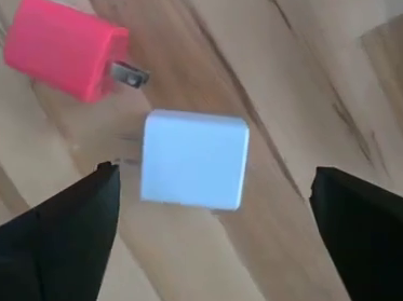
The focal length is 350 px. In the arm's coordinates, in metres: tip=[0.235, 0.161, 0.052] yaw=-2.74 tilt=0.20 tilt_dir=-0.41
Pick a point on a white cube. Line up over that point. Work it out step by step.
White cube: at (195, 158)
Where the gripper would land: (224, 144)
Error right in the image ≈ -0.012 m
Error up in the image ≈ -0.007 m
Image right, in the arm's axes = (cos(yaw), sin(yaw)) = (cos(-2.74), sin(-2.74)) = (-0.920, -0.391)
Image up, in the arm's axes = (-sin(yaw), cos(yaw)) = (0.391, -0.920)
Move = error right * image right + error up * image up = -0.012 * (-0.920, -0.391) + (-0.007) * (0.391, -0.920) = (0.008, 0.011) m
Target = tip + move = (0.235, 0.161) + (0.008, 0.011) = (0.243, 0.172) m
Length of the move = sqrt(0.008^2 + 0.011^2) = 0.014 m
Lined up before the move (within 0.02 m)? 0.014 < 0.02, so yes
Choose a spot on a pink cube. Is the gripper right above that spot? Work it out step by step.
Pink cube: at (65, 49)
Where the gripper would land: (224, 144)
Error right in the image ≈ -0.062 m
Error up in the image ≈ 0.038 m
Image right, in the arm's axes = (cos(yaw), sin(yaw)) = (cos(-2.74), sin(-2.74)) = (-0.920, -0.391)
Image up, in the arm's axes = (-sin(yaw), cos(yaw)) = (0.391, -0.920)
Move = error right * image right + error up * image up = -0.062 * (-0.920, -0.391) + 0.038 * (0.391, -0.920) = (0.072, -0.011) m
Target = tip + move = (0.235, 0.161) + (0.072, -0.011) = (0.307, 0.150) m
Length of the move = sqrt(0.072^2 + (-0.011)^2) = 0.073 m
Lined up (within 0.02 m)? 0.073 >= 0.02, so no
